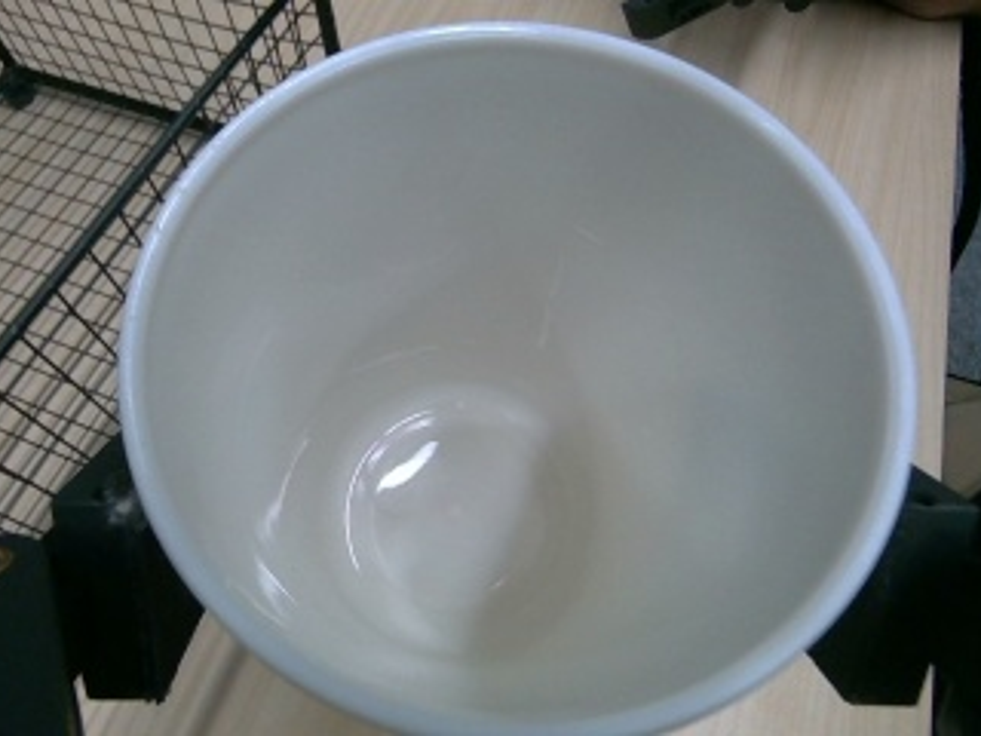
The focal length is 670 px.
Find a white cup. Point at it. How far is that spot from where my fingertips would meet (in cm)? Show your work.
Where the fingertips would meet: pixel (474, 406), depth ≈ 11.2 cm
White cup: pixel (516, 381), depth ≈ 12.0 cm
Ahead = object depth - fingertip depth = 12.0 - 11.2 = 0.8 cm
Right of the fingertips ≈ 0.8 cm
Down from the fingertips ≈ -0.4 cm
Total distance = √(ahead² + right² + down²) = √(0.8² + 0.8² + (-0.4)²) = 1.2 cm
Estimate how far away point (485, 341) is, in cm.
11.2
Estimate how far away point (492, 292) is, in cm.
9.7
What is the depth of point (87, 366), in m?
0.26
